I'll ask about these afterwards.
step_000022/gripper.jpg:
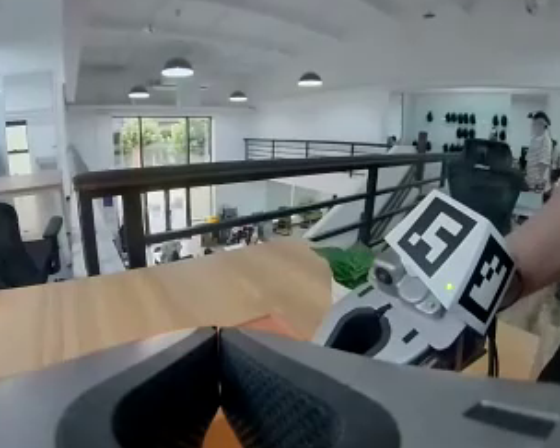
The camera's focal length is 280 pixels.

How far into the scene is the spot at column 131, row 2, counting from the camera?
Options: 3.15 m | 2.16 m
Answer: 3.15 m
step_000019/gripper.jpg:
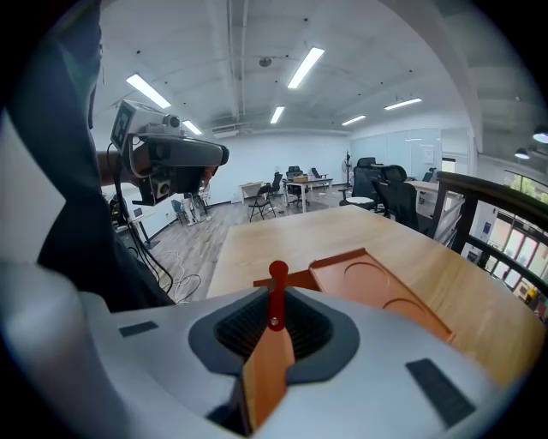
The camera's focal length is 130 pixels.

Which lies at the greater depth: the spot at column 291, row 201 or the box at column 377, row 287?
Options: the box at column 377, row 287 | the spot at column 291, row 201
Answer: the spot at column 291, row 201
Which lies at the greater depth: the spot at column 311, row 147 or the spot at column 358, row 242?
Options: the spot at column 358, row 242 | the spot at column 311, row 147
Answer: the spot at column 311, row 147
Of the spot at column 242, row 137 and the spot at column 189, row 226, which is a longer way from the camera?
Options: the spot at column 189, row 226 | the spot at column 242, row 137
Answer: the spot at column 242, row 137
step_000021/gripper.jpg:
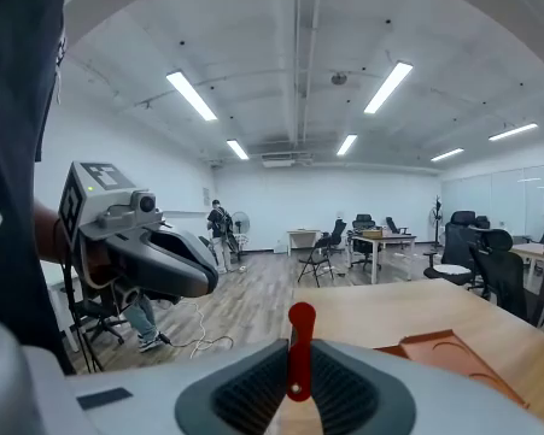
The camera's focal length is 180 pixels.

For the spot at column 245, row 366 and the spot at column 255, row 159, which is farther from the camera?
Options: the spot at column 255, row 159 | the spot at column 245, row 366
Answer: the spot at column 255, row 159
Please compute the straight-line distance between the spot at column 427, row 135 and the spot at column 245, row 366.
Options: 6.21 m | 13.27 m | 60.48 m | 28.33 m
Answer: 6.21 m
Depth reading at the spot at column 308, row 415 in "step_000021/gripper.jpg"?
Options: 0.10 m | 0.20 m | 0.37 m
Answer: 0.20 m
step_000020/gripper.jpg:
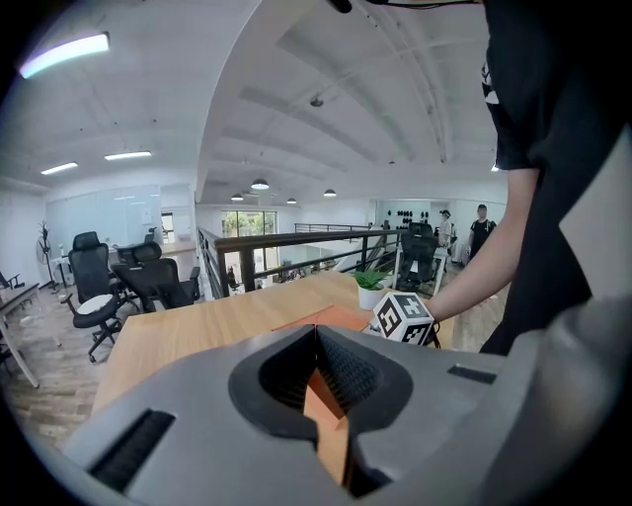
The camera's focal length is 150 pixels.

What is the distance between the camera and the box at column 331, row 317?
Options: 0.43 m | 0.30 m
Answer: 0.43 m
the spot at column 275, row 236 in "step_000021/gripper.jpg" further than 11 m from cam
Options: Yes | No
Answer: No
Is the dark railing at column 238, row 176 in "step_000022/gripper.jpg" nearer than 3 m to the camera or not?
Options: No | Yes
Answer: Yes
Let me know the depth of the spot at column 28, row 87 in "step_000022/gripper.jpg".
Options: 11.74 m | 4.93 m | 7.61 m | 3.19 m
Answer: 3.19 m
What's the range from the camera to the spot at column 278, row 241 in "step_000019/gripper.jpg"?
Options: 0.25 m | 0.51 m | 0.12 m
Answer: 0.51 m
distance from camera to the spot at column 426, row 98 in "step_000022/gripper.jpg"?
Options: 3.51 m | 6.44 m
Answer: 6.44 m
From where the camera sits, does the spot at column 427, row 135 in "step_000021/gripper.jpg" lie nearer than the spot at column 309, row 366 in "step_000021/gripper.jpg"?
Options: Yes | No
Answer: No
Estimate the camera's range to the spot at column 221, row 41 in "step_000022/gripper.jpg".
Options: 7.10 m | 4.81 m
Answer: 4.81 m
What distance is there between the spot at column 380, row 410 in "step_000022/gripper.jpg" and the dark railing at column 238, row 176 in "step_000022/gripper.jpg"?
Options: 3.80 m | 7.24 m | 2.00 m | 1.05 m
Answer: 1.05 m
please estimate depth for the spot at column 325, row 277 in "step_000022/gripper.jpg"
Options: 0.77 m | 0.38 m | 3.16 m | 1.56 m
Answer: 0.77 m
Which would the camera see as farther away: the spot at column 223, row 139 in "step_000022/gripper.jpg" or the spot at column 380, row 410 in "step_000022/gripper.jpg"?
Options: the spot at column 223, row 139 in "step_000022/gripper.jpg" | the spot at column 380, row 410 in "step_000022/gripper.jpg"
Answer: the spot at column 223, row 139 in "step_000022/gripper.jpg"
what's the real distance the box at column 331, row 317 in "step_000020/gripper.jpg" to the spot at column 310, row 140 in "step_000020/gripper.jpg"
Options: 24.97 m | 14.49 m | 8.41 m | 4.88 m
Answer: 4.88 m
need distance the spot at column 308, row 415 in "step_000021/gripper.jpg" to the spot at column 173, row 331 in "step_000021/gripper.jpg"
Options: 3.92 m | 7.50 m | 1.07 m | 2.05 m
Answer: 2.05 m
